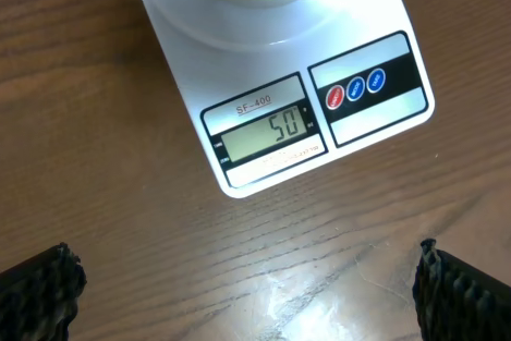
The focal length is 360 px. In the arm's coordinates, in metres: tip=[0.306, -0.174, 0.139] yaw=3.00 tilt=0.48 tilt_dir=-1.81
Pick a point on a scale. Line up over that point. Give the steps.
Scale: pixel (299, 73)
Spot straight below the gripper: (236, 199)
Offset right in the image ≈ 0.038 m
Offset up in the image ≈ 0.082 m
Image right, in the arm's axes = (cos(yaw), sin(yaw)) = (cos(3.00), sin(3.00)) = (-0.990, 0.141)
Image up, in the arm's axes = (-sin(yaw), cos(yaw)) = (-0.141, -0.990)
Move = offset right · image right + offset up · image up = 0.038 · (-0.990, 0.141) + 0.082 · (-0.141, -0.990) = (-0.049, -0.076) m
Goal = tip + move = (0.306, -0.174) + (-0.049, -0.076) = (0.257, -0.250) m
Distance to move = √((-0.049)² + (-0.076)²) = 0.090 m
Already lined up (within 0.02 m)? 0.090 ≥ 0.02, so no
